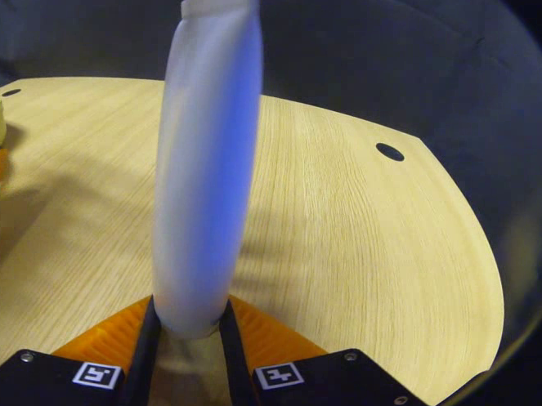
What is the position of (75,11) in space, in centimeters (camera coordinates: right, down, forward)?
(-35.1, -45.9, 27.7)

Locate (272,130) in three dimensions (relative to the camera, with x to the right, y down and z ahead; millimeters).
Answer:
(6, -116, 363)

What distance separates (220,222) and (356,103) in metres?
0.473

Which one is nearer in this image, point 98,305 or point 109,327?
point 109,327

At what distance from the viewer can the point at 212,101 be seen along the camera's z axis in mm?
72

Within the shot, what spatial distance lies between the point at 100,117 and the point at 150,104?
0.278ft

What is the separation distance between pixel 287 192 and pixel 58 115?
37.5cm

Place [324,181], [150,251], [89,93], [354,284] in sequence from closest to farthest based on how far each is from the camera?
1. [150,251]
2. [354,284]
3. [324,181]
4. [89,93]

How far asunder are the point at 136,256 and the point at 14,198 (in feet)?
0.502

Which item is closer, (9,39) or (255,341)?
(255,341)

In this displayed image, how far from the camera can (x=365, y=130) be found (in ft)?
1.459

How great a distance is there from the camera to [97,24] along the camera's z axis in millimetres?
319

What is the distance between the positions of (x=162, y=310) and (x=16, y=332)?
4.50 inches

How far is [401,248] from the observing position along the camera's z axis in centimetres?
23.9

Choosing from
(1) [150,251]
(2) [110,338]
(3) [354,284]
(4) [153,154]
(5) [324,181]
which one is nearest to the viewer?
(2) [110,338]

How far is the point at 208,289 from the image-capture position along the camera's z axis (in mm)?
100

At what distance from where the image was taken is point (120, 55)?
39.4cm

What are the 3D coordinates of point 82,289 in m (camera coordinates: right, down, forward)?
(-0.120, 0.070, 0.133)

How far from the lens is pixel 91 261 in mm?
151

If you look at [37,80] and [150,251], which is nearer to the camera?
[150,251]

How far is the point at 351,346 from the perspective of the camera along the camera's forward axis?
0.155 metres

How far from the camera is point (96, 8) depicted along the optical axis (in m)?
0.286
